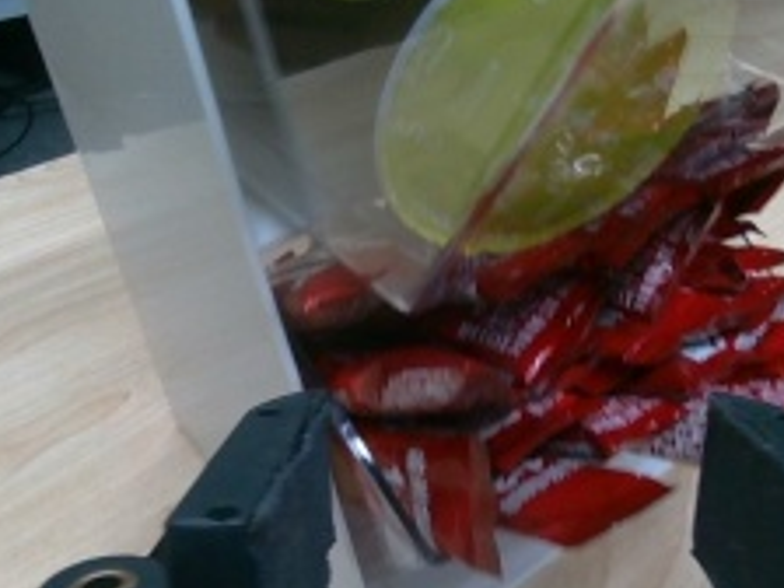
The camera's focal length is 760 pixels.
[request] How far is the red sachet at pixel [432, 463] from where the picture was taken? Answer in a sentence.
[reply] In camera coordinates, the red sachet at pixel [432, 463] has a depth of 14.3 cm.
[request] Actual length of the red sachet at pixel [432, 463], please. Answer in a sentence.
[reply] The maximum extent of the red sachet at pixel [432, 463] is roughly 3.0 cm.
